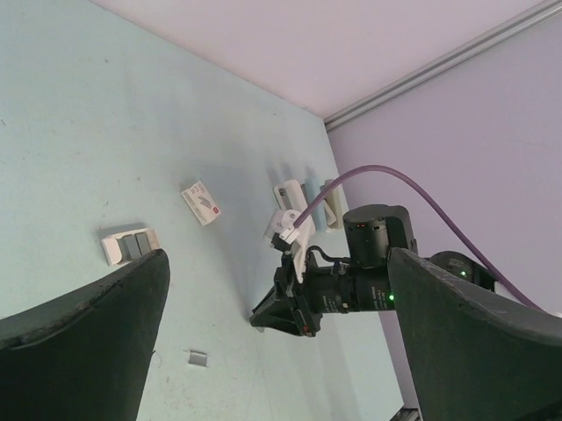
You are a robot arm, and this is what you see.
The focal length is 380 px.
Estimate the distance that separates the spot at (448, 379) and the spot at (478, 228). In cm, please. Return JSON. Answer: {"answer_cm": 80.1}
Which of the two, the spot at (448, 379) or the spot at (271, 74), is further from the camera? Return JSON. Answer: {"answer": "spot at (271, 74)"}
How far away from the viewer does the spot at (241, 33) sit, in cm? Return JSON. Answer: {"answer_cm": 61.8}
What depth would a depth sensor at the camera report for the spot at (26, 89), in cm? Return JSON. Answer: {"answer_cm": 38.6}
